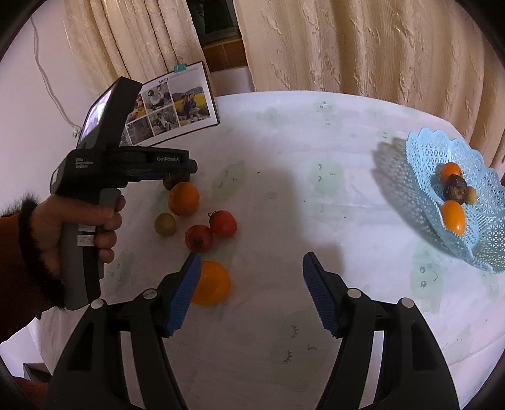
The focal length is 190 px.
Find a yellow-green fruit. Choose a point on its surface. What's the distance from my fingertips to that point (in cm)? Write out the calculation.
Where the fingertips would meet: at (251, 260), depth ~ 12.9 cm
Yellow-green fruit: at (164, 224), depth ~ 19.7 cm
Forward = object depth - fingertip depth = 19.7 - 12.9 = 6.8 cm
Right of the fingertips ~ -9.4 cm
Down from the fingertips ~ -1.8 cm
Total distance = sqrt(forward**2 + right**2 + down**2) = sqrt(6.8**2 + (-9.4)**2 + (-1.8)**2) = 11.7 cm
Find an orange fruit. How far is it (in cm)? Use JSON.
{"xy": [211, 283], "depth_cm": 13.9}
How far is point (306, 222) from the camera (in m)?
0.186
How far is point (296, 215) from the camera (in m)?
0.193
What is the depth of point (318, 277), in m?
0.090
